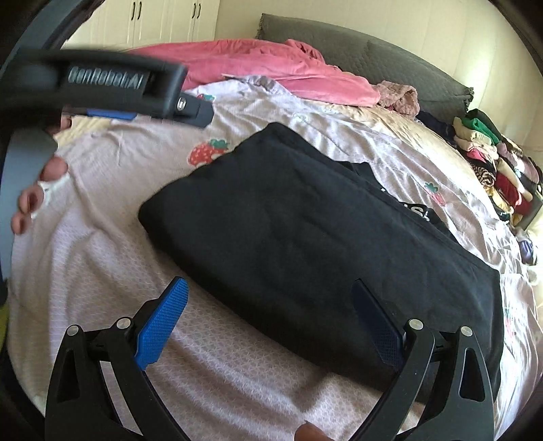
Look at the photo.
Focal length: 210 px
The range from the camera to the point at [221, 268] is 12.4 cm.
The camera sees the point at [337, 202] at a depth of 18.7 cm.
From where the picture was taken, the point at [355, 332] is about 10.9 cm away.
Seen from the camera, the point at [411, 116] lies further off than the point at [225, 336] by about 99.6 cm.
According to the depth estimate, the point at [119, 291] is 11.0 cm from the camera.
